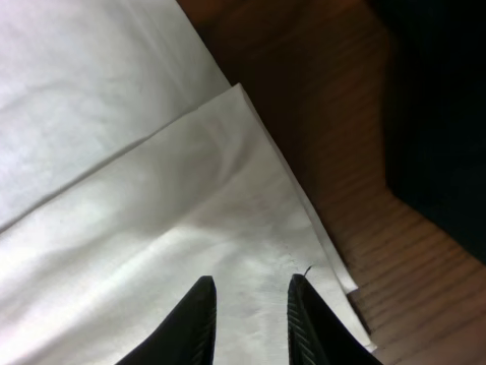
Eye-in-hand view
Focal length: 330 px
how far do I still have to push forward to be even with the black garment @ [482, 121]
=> 3.6 cm
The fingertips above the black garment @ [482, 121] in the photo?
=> No
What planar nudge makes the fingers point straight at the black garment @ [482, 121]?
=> Right by 7.6 cm; up by 4.4 cm
